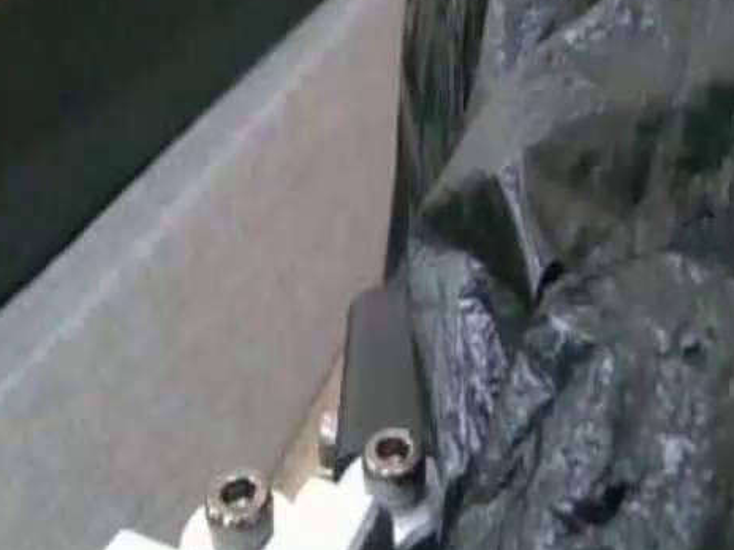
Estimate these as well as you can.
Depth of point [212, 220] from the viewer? Roughly 48.1 cm.
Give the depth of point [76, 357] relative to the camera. Roughly 41.3 cm.
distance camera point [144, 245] The depth is 44.4 cm.
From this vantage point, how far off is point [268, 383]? 53.4 cm or so.
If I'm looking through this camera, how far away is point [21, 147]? 41.0 cm.
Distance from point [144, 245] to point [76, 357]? Roughly 6.1 cm in a straight line.
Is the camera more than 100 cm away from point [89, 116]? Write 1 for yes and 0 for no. 0
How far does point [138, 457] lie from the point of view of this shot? Roughly 44.9 cm from the viewpoint.
